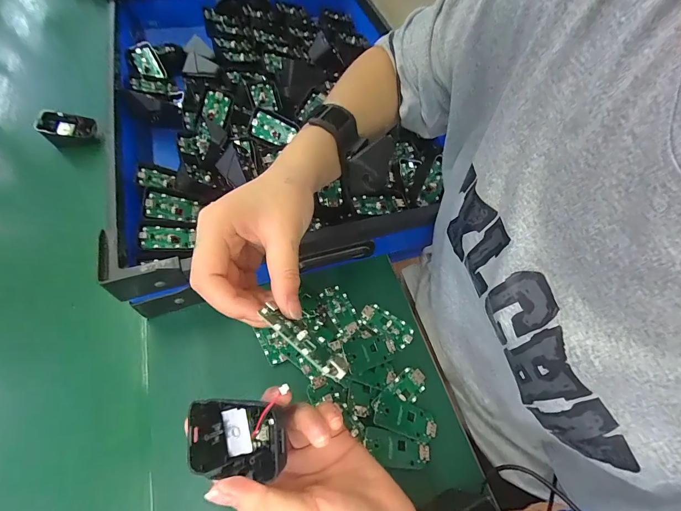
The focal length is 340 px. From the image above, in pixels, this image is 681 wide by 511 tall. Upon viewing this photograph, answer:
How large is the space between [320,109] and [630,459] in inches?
12.88

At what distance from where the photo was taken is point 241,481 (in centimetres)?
18.9

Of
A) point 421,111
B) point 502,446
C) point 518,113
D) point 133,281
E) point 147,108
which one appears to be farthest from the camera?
point 147,108

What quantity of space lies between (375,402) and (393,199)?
231 mm

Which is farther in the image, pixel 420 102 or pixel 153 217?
pixel 153 217

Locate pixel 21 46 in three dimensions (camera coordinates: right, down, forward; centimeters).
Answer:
(-85.3, -55.9, 92.0)

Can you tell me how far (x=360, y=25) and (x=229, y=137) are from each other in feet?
1.743

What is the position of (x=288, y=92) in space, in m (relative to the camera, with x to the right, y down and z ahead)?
(-0.075, -0.237, 0.499)

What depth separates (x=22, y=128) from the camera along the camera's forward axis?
86.7cm

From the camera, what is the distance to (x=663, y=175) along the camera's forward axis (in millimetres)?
148

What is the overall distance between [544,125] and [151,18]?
0.757m

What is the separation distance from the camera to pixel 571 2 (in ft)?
0.641

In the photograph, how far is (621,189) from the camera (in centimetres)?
17.2

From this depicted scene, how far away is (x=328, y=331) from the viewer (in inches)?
15.19

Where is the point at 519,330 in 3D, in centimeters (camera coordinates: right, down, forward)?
(12.6, 5.3, 24.1)

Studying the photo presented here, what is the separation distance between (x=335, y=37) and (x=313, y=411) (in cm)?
68.8

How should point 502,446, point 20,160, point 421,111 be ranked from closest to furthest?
point 421,111 < point 502,446 < point 20,160

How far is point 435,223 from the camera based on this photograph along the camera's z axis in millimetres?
402

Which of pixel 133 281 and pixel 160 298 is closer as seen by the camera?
pixel 133 281

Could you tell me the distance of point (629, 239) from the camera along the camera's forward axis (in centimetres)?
16.8

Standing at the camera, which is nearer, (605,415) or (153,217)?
(605,415)

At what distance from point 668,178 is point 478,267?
14.2 centimetres

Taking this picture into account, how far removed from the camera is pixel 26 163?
0.903 m
